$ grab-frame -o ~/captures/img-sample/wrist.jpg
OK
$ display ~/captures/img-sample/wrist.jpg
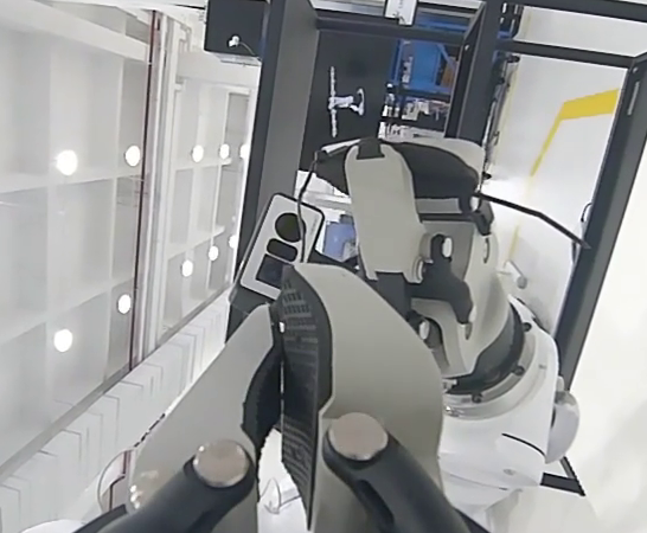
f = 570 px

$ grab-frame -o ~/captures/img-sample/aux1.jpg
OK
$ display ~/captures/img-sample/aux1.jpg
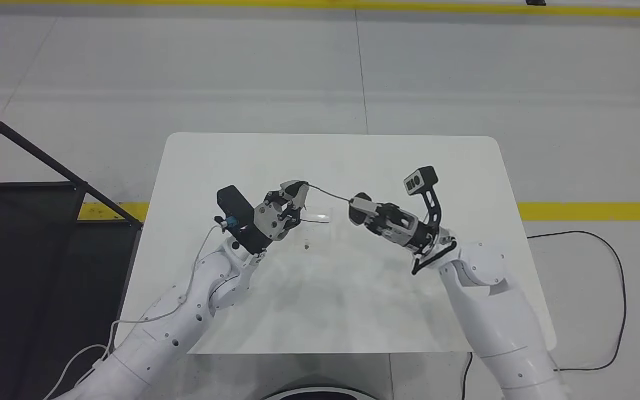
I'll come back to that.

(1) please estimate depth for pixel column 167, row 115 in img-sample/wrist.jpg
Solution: ~15.4 feet
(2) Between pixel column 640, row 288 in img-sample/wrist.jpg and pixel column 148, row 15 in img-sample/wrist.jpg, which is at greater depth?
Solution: Pixel column 148, row 15 in img-sample/wrist.jpg
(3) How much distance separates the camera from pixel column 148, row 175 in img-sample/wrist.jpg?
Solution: ~15.9 feet
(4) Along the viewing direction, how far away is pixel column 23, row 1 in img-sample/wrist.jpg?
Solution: ~10.9 feet
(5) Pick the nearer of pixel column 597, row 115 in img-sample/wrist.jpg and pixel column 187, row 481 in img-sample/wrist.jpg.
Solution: Pixel column 187, row 481 in img-sample/wrist.jpg
